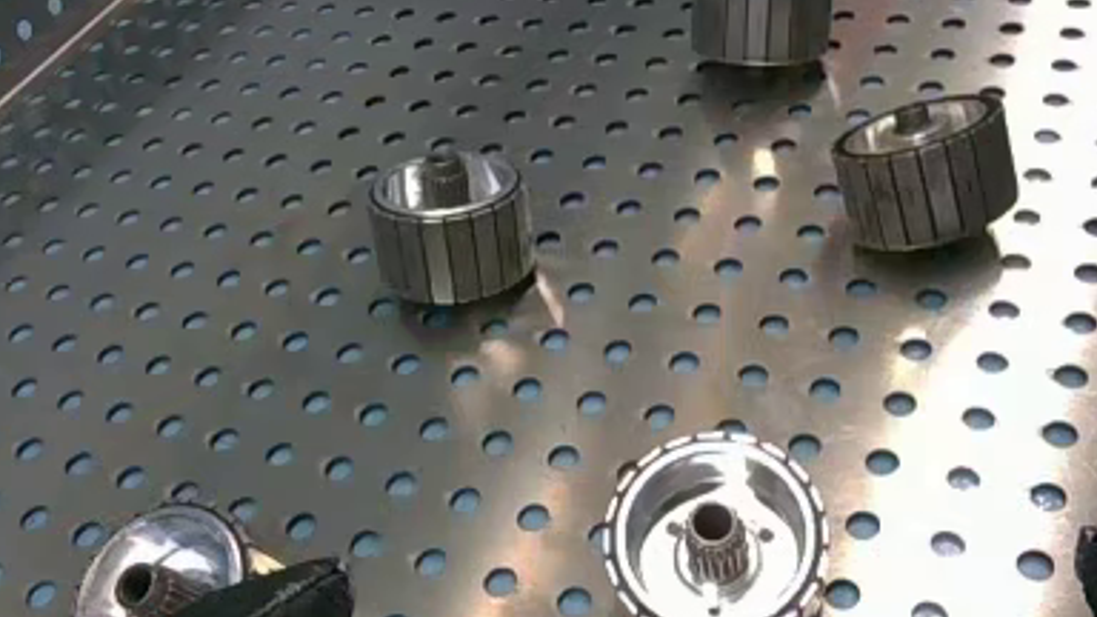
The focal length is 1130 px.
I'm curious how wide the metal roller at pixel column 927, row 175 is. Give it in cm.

3.9

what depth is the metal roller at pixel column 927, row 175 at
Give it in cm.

25.2

